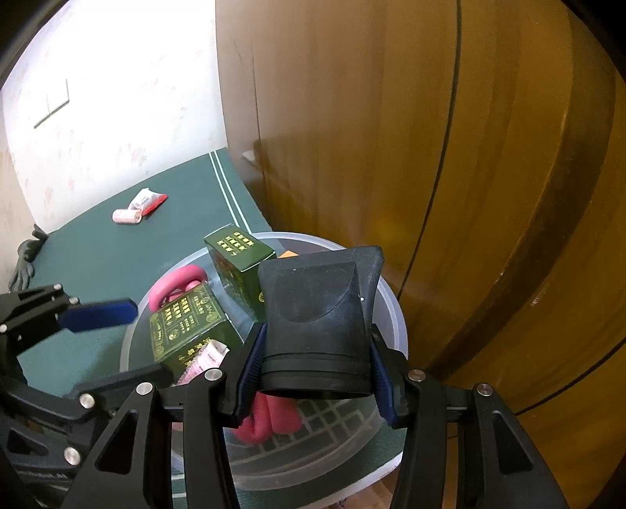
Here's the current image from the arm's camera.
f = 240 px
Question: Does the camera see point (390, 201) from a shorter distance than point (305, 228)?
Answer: Yes

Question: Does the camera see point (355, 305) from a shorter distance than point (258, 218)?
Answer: Yes

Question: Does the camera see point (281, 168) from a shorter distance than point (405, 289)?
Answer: No

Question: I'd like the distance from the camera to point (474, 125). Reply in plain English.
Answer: The estimated depth of point (474, 125) from the camera is 0.077 m.

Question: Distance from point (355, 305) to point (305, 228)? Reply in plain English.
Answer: Straight-line distance, point (305, 228) to point (355, 305): 0.232 m.

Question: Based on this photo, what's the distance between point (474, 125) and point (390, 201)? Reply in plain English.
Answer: In the real scene, point (474, 125) and point (390, 201) are separated by 0.087 m, point to point.

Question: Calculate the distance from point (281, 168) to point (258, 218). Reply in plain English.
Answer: The Euclidean distance from point (281, 168) to point (258, 218) measures 0.079 m.

